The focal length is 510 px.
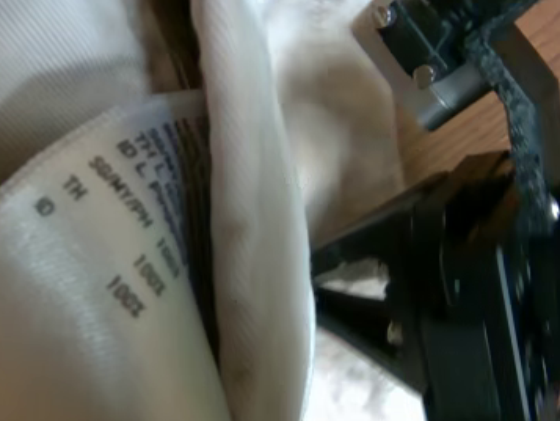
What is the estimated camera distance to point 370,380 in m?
0.246

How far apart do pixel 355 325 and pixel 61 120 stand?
0.135 meters

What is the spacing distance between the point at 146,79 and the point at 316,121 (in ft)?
0.264

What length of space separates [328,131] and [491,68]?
0.375 feet

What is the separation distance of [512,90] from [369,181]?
121 millimetres

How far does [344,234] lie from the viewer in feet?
0.587

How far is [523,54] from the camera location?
143 millimetres

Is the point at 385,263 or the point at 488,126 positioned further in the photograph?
the point at 488,126

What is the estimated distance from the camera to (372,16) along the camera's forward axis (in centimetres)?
14.6

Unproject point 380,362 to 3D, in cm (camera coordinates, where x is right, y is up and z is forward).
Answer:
(3.5, -5.3, 18.0)

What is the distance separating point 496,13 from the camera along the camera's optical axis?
13.6 cm

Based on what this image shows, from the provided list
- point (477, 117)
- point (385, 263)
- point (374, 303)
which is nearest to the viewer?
point (385, 263)

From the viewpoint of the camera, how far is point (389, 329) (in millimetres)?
179

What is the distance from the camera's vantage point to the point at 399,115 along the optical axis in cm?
26.0

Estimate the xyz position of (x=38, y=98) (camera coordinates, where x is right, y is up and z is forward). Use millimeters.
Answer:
(-91, 42, 184)

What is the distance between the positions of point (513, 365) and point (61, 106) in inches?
6.74

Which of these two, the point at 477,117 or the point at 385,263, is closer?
the point at 385,263

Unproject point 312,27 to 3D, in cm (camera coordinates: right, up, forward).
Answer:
(1.4, 8.3, 24.0)

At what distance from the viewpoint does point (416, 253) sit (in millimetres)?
149

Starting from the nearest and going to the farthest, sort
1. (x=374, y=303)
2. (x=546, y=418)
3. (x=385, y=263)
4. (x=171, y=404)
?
(x=171, y=404), (x=546, y=418), (x=385, y=263), (x=374, y=303)

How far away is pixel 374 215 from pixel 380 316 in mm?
40

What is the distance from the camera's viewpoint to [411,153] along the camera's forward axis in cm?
26.3

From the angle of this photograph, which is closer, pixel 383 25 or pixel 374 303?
pixel 383 25
